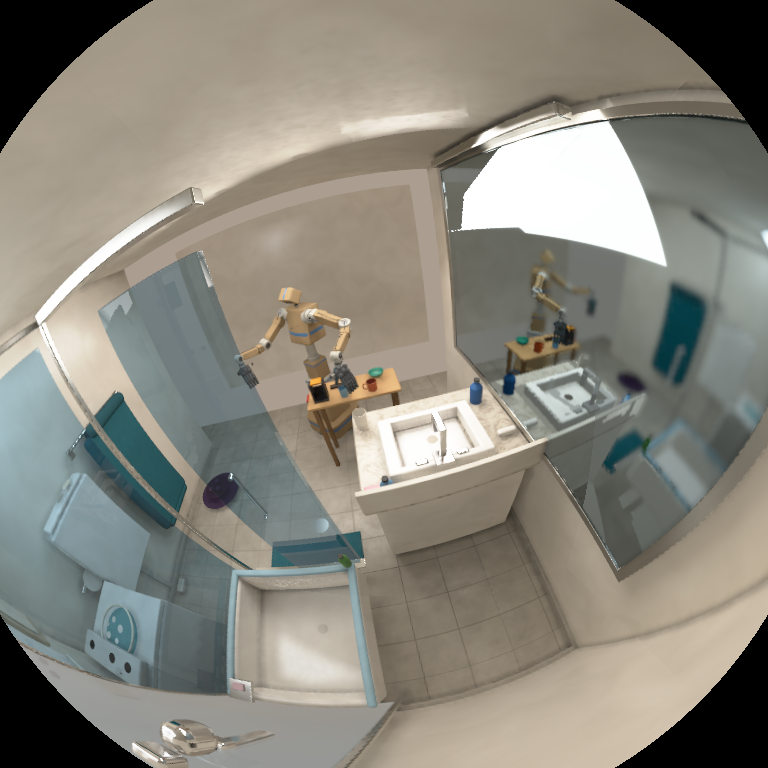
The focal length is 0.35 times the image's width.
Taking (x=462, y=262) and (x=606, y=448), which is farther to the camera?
(x=462, y=262)

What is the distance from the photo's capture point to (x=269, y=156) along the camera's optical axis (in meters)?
0.854

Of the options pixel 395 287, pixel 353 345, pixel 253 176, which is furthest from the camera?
pixel 353 345

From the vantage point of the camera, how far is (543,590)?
1.280 m

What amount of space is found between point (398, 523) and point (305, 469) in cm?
149.8

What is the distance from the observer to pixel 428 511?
4.755 feet

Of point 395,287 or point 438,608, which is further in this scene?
point 395,287

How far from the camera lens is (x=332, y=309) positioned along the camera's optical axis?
13.127 feet

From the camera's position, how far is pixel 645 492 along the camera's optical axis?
558 mm

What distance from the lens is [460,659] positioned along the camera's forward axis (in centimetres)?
103.0

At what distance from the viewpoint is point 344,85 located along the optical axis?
1.342 ft

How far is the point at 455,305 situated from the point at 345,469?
6.096ft

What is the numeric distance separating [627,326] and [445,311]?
2.087m

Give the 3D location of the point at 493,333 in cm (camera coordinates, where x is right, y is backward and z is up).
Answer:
(69.0, -158.8, 31.8)

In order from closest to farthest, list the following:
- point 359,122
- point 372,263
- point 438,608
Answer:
point 359,122
point 438,608
point 372,263

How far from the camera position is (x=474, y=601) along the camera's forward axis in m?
1.369

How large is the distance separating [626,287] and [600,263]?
13.0 cm

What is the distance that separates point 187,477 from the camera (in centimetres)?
239.0

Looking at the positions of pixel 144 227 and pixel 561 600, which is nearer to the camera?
pixel 144 227

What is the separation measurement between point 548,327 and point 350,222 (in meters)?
3.291

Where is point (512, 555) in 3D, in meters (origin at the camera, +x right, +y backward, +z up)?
(0.966, -1.585, -1.289)

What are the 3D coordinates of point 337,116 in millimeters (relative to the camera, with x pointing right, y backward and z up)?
(-167, -618, 960)

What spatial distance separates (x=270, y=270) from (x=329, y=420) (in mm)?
2399
